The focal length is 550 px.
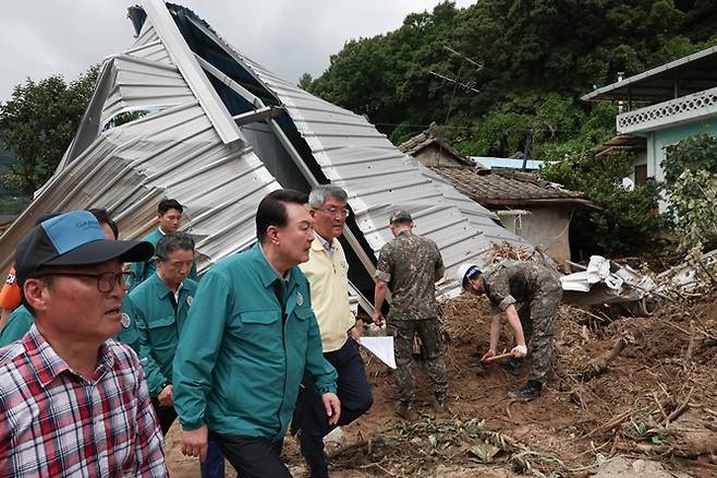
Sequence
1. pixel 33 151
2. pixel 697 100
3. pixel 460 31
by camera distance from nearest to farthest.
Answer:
pixel 697 100 < pixel 33 151 < pixel 460 31

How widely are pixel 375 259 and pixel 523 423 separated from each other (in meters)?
3.05

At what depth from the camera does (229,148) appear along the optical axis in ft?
22.7

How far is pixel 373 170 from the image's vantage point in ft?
26.1

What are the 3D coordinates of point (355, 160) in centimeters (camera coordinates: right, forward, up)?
(-4, 785, 111)

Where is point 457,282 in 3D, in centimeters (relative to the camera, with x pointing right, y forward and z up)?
(124, 691, -54)

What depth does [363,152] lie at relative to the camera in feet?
26.9

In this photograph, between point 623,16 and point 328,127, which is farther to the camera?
point 623,16

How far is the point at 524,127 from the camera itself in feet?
93.8

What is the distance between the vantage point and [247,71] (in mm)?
8953

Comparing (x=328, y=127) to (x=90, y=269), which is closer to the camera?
(x=90, y=269)

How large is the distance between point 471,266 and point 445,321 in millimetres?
1434

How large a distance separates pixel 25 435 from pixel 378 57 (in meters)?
37.7

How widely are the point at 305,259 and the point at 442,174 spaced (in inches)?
470

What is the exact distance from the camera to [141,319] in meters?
3.19

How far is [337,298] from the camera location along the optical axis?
12.1 ft

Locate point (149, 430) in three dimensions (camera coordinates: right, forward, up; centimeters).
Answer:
(-62, 164, -57)

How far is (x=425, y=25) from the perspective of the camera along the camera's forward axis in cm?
3791

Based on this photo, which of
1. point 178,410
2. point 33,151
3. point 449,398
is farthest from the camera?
point 33,151

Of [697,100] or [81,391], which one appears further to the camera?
[697,100]

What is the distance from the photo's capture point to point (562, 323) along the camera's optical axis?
648 centimetres

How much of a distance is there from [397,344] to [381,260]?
76 centimetres

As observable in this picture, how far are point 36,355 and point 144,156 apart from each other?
5.65m
